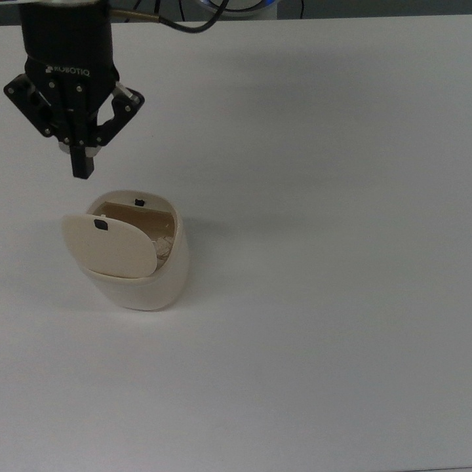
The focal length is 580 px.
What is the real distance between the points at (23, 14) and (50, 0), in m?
0.04
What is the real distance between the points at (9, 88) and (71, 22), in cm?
11.0
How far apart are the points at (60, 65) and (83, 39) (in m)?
0.03
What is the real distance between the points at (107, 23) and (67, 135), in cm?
11.9
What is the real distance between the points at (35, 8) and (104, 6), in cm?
5.6
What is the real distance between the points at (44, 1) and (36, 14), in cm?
1.2
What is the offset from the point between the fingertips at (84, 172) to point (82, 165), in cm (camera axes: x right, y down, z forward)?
0.4, -0.5, -1.8
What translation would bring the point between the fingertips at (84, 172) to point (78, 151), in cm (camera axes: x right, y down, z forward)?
0.4, -1.7, -2.8
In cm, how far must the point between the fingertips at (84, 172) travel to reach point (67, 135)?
5.0
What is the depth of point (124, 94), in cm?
53.9
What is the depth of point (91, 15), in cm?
48.1
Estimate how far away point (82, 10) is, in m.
0.49
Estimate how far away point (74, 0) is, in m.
0.47
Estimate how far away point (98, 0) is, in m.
0.49
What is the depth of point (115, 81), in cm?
53.9
